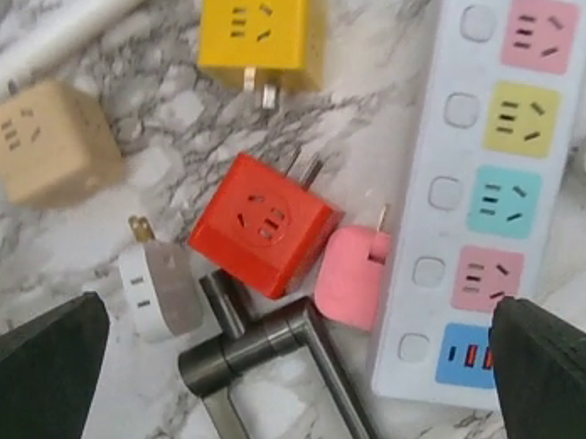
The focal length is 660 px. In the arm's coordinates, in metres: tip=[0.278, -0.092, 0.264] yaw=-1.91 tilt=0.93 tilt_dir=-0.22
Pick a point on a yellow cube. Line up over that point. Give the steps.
Yellow cube: at (263, 7)
Spot straight below the gripper: (380, 287)
Offset right in the picture ≈ -0.059 m
Offset up in the picture ≈ 0.149 m
Picture right, in the arm's axes = (cos(yaw), sin(yaw)) = (cos(-1.91), sin(-1.91)) = (-0.333, -0.943)
Picture up, in the arm's axes = (-sin(yaw), cos(yaw)) = (0.943, -0.333)
Move = offset right · picture right + offset up · picture up = -0.059 · (-0.333, -0.943) + 0.149 · (0.943, -0.333) = (0.160, 0.006) m
Goal = tip + move = (0.278, -0.092) + (0.160, 0.006) = (0.438, -0.086) m
Distance to move = √(0.160² + 0.006²) = 0.160 m
Lined up before the move (within 0.02 m)? 0.160 ≥ 0.02, so no
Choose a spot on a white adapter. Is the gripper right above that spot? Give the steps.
White adapter: at (154, 268)
Spot straight below the gripper: (380, 287)
Offset right in the picture ≈ -0.123 m
Offset up in the picture ≈ 0.011 m
Picture right, in the arm's axes = (cos(yaw), sin(yaw)) = (cos(-1.91), sin(-1.91)) = (-0.333, -0.943)
Picture up, in the arm's axes = (-sin(yaw), cos(yaw)) = (0.943, -0.333)
Move = offset right · picture right + offset up · picture up = -0.123 · (-0.333, -0.943) + 0.011 · (0.943, -0.333) = (0.051, 0.112) m
Goal = tip + move = (0.278, -0.092) + (0.051, 0.112) = (0.329, 0.020) m
Distance to move = √(0.051² + 0.112²) = 0.123 m
Lined up (within 0.02 m)? 0.123 ≥ 0.02, so no
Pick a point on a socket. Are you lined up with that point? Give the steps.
Socket: at (506, 192)
Spot straight below the gripper: (380, 287)
Offset right in the picture ≈ 0.066 m
Offset up in the picture ≈ 0.049 m
Picture right, in the arm's axes = (cos(yaw), sin(yaw)) = (cos(-1.91), sin(-1.91)) = (-0.333, -0.943)
Picture up, in the arm's axes = (-sin(yaw), cos(yaw)) = (0.943, -0.333)
Move = offset right · picture right + offset up · picture up = 0.066 · (-0.333, -0.943) + 0.049 · (0.943, -0.333) = (0.024, -0.079) m
Goal = tip + move = (0.278, -0.092) + (0.024, -0.079) = (0.302, -0.171) m
Distance to move = √(0.024² + (-0.079)²) = 0.083 m
Lined up (within 0.02 m)? 0.083 ≥ 0.02, so no
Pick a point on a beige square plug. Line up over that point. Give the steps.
Beige square plug: at (49, 142)
Spot straight below the gripper: (380, 287)
Offset right in the picture ≈ -0.184 m
Offset up in the picture ≈ 0.083 m
Picture right, in the arm's axes = (cos(yaw), sin(yaw)) = (cos(-1.91), sin(-1.91)) = (-0.333, -0.943)
Picture up, in the arm's axes = (-sin(yaw), cos(yaw)) = (0.943, -0.333)
Move = offset right · picture right + offset up · picture up = -0.184 · (-0.333, -0.943) + 0.083 · (0.943, -0.333) = (0.140, 0.146) m
Goal = tip + move = (0.278, -0.092) + (0.140, 0.146) = (0.418, 0.054) m
Distance to move = √(0.140² + 0.146²) = 0.202 m
Lined up before the move (within 0.02 m)? 0.202 ≥ 0.02, so no
